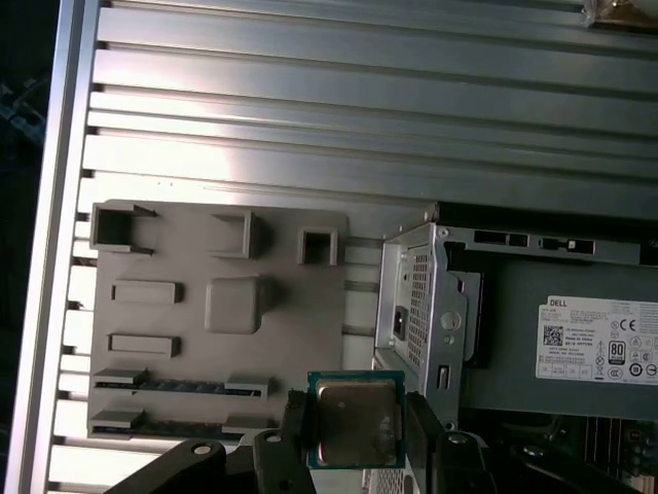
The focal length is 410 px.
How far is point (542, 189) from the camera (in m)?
0.373
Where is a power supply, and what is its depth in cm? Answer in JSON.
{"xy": [576, 350], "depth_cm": 20.8}
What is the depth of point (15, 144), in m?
1.185
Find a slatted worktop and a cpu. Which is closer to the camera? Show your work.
Slatted worktop: pixel (360, 103), depth ≈ 37.3 cm
Cpu: pixel (355, 420), depth ≈ 15.3 cm
Depths: 15.3 < 37.3
Closer to the camera: cpu
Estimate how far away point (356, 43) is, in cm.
37.5
